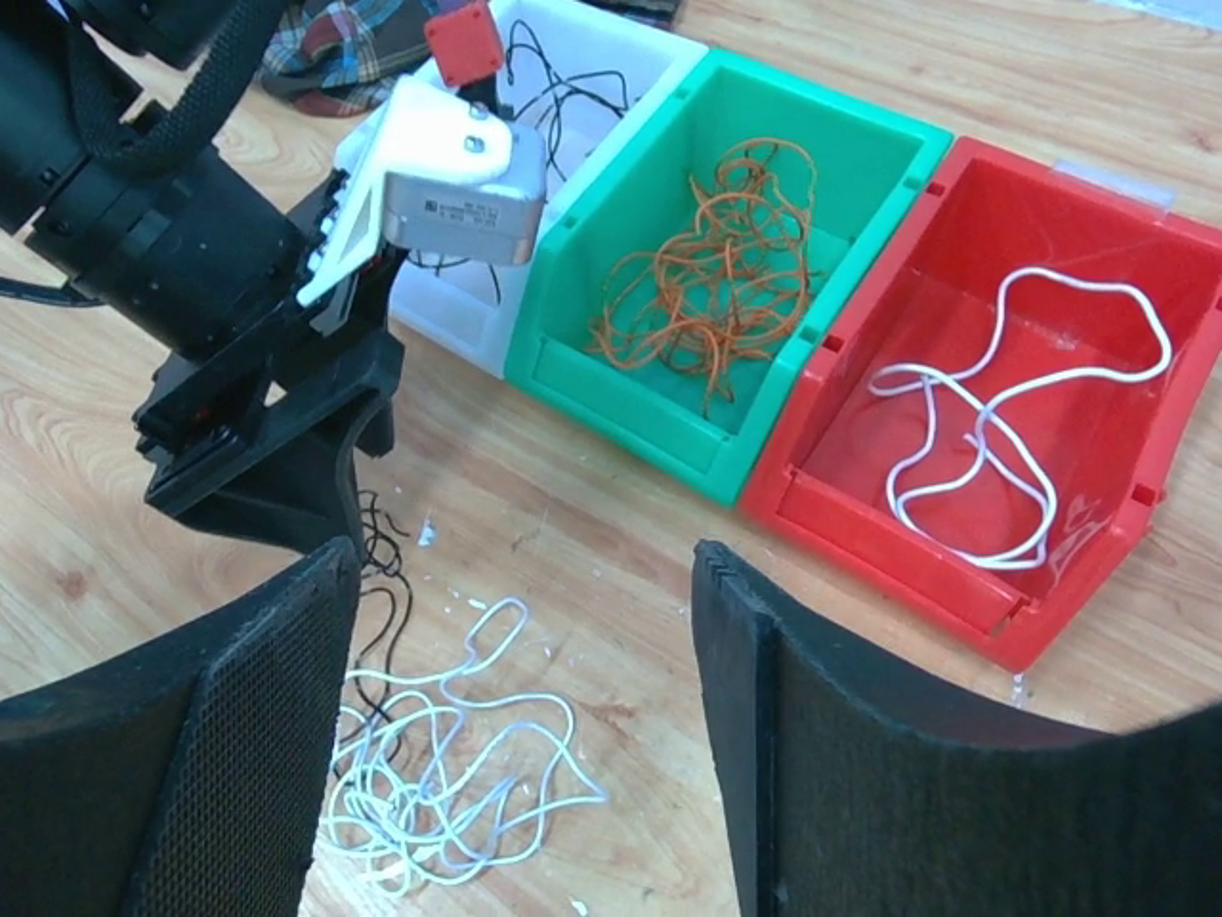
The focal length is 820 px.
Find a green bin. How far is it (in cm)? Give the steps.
Location: (737, 100)
Opposite edges: (600, 432), (810, 84)
Apparent span = √((810 − 600)² + (432 − 84)²) = 406 px
Physical span ≈ 18.3 cm
Distance from the camera = focal length × physical span ÷ apparent span = 820 × 18.3 ÷ 406 = 37.0 cm
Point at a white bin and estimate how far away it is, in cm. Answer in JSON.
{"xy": [457, 300], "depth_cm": 38.4}
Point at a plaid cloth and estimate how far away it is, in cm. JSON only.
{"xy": [344, 48], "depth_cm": 51.7}
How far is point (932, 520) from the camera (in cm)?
34.5
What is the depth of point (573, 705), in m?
0.337
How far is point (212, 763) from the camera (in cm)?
8.5
